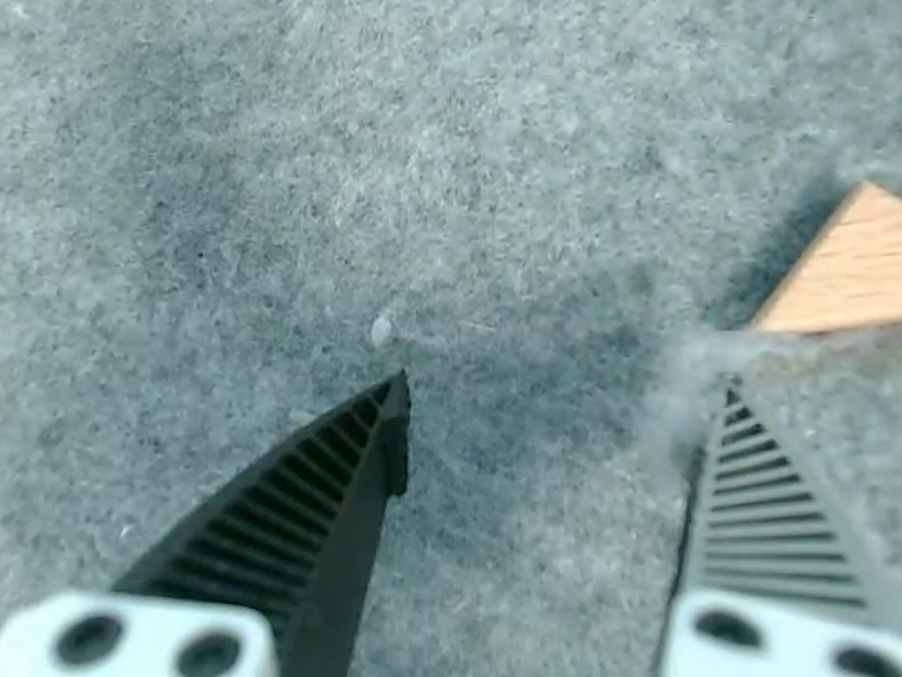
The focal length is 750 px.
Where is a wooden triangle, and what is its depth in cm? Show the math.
Position in the image: (871, 270)
Endpoints: (845, 199), (862, 324)
Span in the image = √((862 − 845)² + (324 − 199)²) = 126 px
Real span ≈ 2.1 cm
Depth = focal length × real span ÷ span in the image = 750 × 2.1 ÷ 126 = 12.5 cm
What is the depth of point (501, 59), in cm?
15.7
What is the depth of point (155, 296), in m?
0.168
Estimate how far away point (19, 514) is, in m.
0.164
